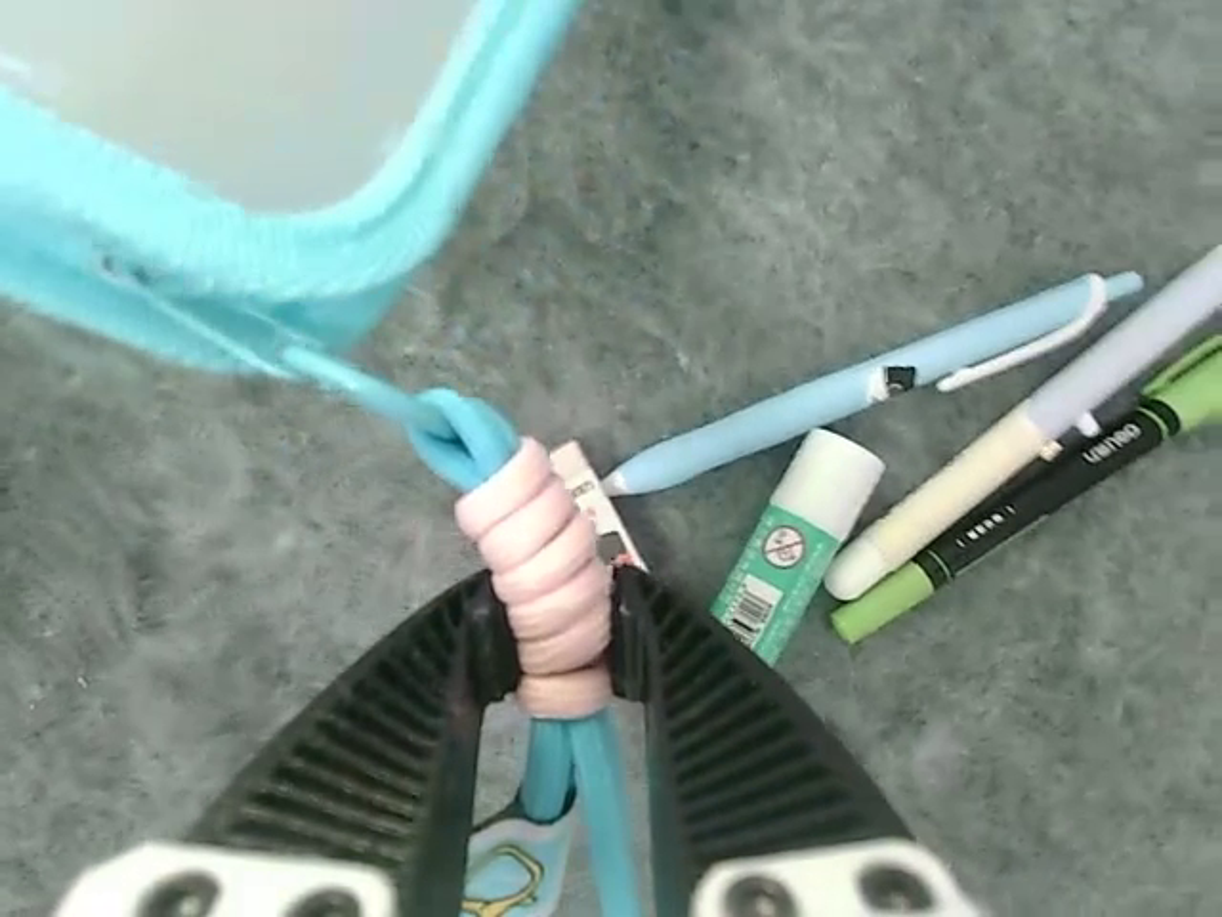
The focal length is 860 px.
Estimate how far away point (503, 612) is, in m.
0.12
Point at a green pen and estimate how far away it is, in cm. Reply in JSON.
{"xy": [1033, 495], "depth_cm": 22.7}
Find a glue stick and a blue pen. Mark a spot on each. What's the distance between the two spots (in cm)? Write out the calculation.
Glue stick: at (793, 554), depth ≈ 20.8 cm
Blue pen: at (860, 392), depth ≈ 22.1 cm
Offset across the image ≈ 4.5 cm
Depth offset = 22.1 − 20.8 = 1.3 cm
Total distance = √(offset across the image² + depth offset²) = √(4.5² + 1.3²) = 4.7 cm
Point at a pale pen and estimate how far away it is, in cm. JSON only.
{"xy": [1032, 449], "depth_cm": 22.7}
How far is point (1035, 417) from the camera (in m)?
0.23
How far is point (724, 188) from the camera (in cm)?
23.1
